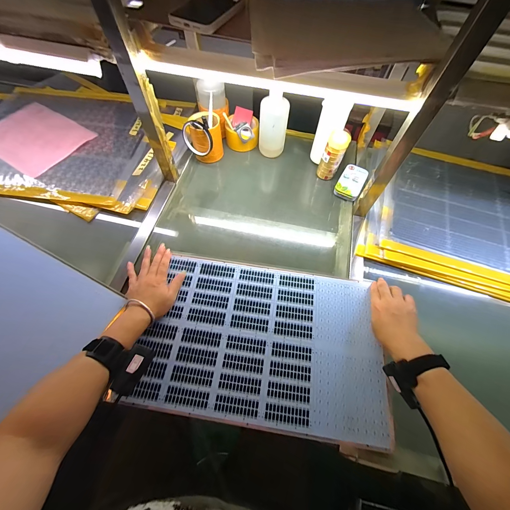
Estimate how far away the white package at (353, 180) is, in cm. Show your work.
Edges: (358, 166), (343, 198)
True size ≈ 9.6 cm
Size in the image = √((358 - 343)² + (198 - 166)²) = 35 px
Focal length ≈ 240 px
Depth = focal length · true size / size in the image = 240 · 9.6 / 35 = 65.8 cm
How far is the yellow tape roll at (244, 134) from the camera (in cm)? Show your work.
Edges: (234, 114), (233, 151)
True size ≈ 10.6 cm
Size in the image = √((234 - 233)² + (151 - 114)²) = 37 px
Depth = focal length · true size / size in the image = 240 · 10.6 / 37 = 68.8 cm
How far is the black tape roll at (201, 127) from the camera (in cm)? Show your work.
Edges: (192, 119), (203, 156)
True size ≈ 10.0 cm
Size in the image = √((203 - 192)² + (156 - 119)²) = 39 px
Depth = focal length · true size / size in the image = 240 · 10.0 / 39 = 61.5 cm
